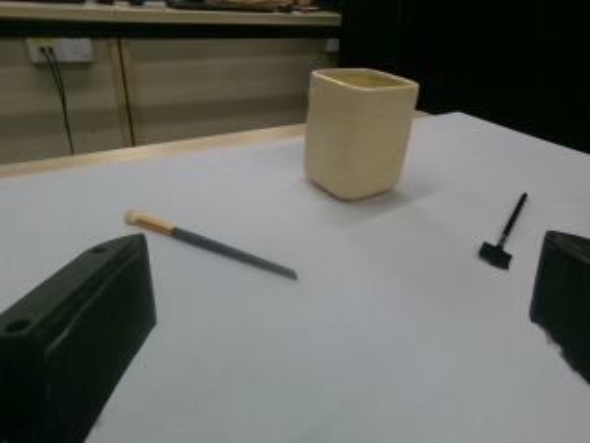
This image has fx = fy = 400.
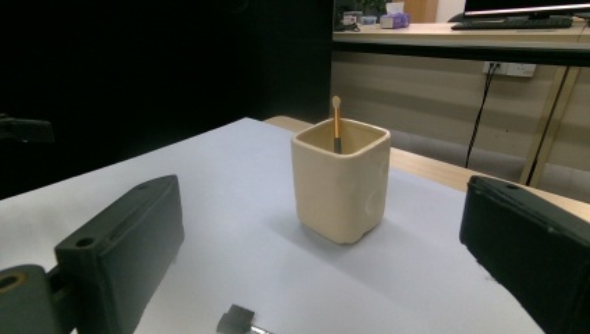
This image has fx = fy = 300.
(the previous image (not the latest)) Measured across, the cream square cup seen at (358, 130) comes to 10.0 centimetres.
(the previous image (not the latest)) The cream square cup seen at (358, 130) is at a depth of 35.0 centimetres.
